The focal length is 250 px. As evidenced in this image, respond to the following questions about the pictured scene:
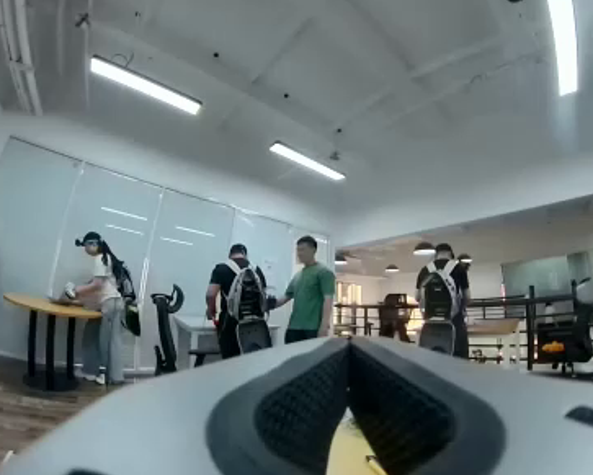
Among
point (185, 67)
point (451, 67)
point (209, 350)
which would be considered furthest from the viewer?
point (185, 67)

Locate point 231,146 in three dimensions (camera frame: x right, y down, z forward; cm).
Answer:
(-107.4, -143.9, 379.4)

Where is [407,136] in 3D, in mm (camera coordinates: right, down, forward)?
(1741, -1632, 3452)

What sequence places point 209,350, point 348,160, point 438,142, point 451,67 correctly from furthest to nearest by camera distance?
point 348,160
point 438,142
point 451,67
point 209,350

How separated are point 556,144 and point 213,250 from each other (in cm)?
480.6

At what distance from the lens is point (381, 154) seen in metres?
4.00

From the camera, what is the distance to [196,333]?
2.29 meters

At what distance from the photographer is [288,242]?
4181 millimetres

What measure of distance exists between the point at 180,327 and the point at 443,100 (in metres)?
4.47

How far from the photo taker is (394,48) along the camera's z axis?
84.06 inches

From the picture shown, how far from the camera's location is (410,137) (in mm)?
3480

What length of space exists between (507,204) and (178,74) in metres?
4.52

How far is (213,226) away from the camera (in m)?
3.48

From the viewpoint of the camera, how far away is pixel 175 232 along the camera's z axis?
3166mm

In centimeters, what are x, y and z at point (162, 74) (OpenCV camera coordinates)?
(-178.6, -201.0, 265.5)

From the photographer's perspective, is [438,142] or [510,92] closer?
[510,92]

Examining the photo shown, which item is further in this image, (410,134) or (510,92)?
(410,134)

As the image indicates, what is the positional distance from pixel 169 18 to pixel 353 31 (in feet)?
6.58

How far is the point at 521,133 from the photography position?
226.6cm

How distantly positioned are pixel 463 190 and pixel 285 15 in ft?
10.33

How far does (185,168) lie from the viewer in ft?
10.99

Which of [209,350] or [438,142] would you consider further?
[438,142]

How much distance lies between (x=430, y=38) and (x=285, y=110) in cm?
201.4
